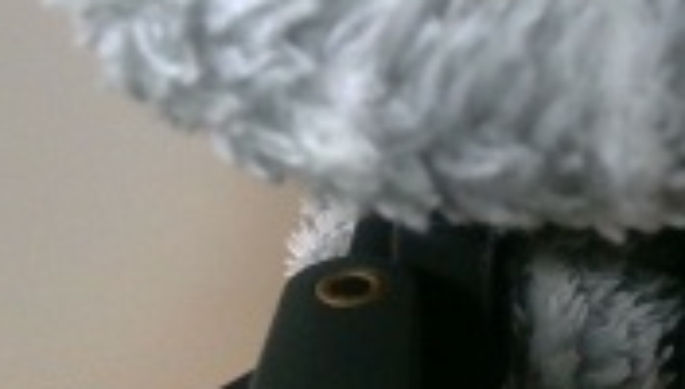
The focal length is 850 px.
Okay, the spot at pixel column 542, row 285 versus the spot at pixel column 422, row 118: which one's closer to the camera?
spot at pixel column 422, row 118
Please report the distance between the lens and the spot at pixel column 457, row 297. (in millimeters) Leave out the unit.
78
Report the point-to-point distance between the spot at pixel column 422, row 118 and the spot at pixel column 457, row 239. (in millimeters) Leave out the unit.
25
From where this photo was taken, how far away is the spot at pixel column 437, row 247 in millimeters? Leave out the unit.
79
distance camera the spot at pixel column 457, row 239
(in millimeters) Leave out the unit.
78
